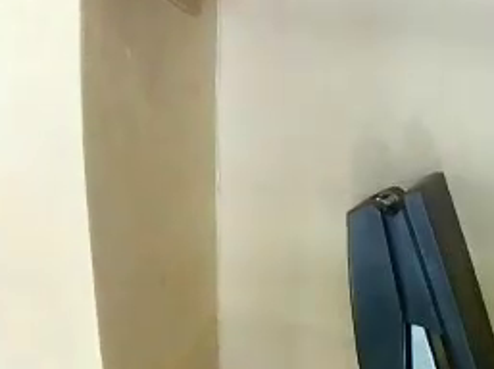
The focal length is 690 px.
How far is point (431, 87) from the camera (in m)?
0.26
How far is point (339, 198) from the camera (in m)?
0.28
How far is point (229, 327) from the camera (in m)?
0.32
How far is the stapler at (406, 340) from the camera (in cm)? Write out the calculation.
Real size: about 5.2 cm
Edge pixels: (358, 353), (488, 319)
Apparent size = sqrt((488 - 358)^2 + (353 - 319)^2) = 134 px
Distance from the camera = focal length * real size / apparent size = 690 * 5.2 / 134 = 26.8 cm
